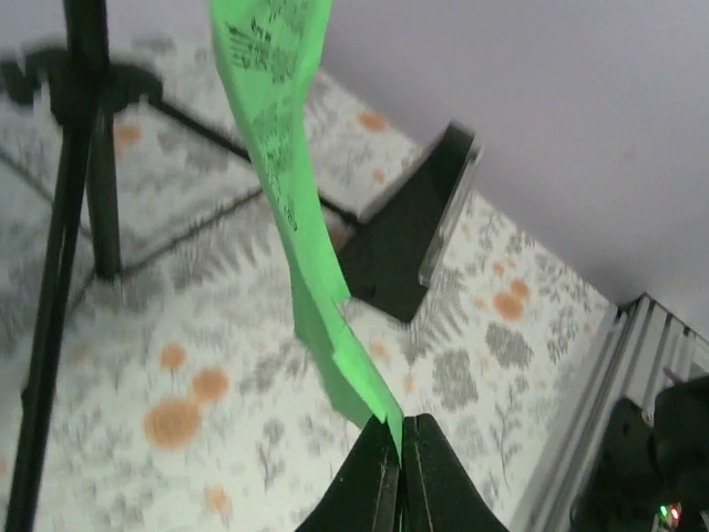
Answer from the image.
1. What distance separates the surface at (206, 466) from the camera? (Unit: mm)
around 368 mm
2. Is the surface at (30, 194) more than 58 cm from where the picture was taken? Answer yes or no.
no
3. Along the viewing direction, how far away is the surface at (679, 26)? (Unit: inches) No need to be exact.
around 20 in
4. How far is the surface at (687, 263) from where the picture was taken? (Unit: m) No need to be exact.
around 0.62 m
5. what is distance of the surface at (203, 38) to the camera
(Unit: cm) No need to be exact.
around 71 cm
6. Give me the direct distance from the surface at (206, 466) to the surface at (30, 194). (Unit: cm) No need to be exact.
around 30 cm
